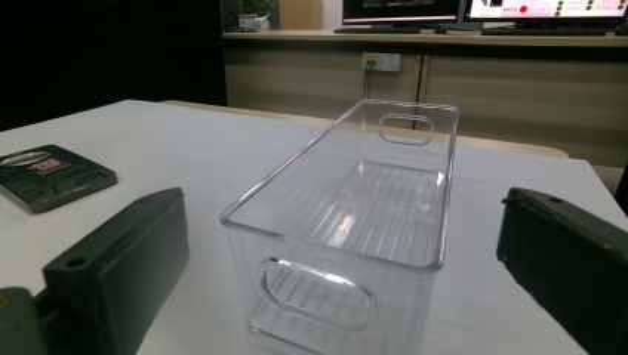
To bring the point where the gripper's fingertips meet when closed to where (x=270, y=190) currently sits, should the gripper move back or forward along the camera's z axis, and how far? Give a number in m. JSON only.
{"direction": "forward", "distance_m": 0.076}

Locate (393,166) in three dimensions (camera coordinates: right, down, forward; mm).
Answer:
(89, -12, 361)

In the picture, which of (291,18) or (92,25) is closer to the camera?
(92,25)

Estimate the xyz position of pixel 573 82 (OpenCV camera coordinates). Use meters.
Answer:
(1.005, -0.366, 1.232)

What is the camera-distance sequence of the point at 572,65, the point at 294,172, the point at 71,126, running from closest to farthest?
1. the point at 294,172
2. the point at 71,126
3. the point at 572,65

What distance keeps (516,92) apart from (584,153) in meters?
0.383

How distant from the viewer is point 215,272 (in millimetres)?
221

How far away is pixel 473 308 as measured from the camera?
0.193 meters

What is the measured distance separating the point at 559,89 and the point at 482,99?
272mm

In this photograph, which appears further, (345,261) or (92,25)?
(92,25)

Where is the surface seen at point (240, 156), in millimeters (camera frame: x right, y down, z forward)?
(-91, -26, 402)

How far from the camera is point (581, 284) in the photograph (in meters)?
0.066

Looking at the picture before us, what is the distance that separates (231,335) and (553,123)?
1.578 meters

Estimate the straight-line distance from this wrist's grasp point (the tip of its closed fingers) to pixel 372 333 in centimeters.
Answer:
7.3

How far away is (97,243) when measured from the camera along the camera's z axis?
61mm

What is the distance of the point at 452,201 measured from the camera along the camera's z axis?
0.297 m

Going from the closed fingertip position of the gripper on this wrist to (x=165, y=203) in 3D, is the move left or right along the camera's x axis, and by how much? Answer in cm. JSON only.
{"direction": "left", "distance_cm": 4.5}

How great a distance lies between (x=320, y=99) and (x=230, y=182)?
1.397m

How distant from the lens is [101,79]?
105.4 centimetres

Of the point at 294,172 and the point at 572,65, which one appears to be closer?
the point at 294,172

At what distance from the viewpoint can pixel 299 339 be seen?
6.64 inches

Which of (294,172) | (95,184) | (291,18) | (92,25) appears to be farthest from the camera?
(291,18)

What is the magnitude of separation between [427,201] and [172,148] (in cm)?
32.8

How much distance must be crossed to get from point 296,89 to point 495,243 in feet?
5.112

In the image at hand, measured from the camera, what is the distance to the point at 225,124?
512 millimetres

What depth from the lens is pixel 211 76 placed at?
145.1cm

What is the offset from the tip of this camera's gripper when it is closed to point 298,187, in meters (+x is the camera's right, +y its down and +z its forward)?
(-0.019, 0.001, 0.113)
